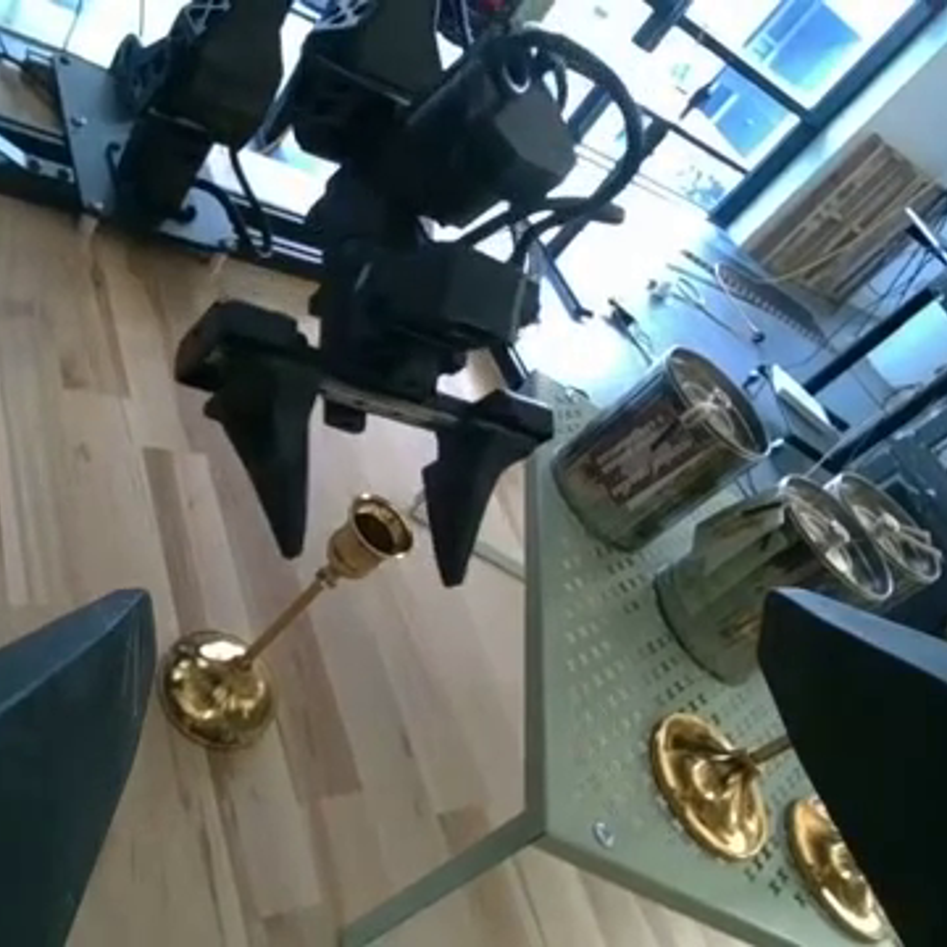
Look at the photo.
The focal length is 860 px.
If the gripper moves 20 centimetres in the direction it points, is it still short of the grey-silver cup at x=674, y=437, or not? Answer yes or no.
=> yes
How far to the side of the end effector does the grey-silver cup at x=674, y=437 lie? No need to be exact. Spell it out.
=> thirteen centimetres to the right
